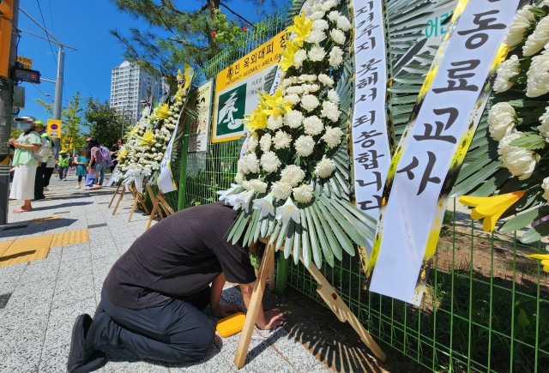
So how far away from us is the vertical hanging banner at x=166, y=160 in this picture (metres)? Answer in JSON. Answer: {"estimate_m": 3.00}
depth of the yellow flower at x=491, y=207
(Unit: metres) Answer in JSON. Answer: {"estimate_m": 0.79}
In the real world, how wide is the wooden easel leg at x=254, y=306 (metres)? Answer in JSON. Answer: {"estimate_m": 0.04}
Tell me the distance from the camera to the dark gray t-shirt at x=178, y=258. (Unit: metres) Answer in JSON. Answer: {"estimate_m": 1.36}
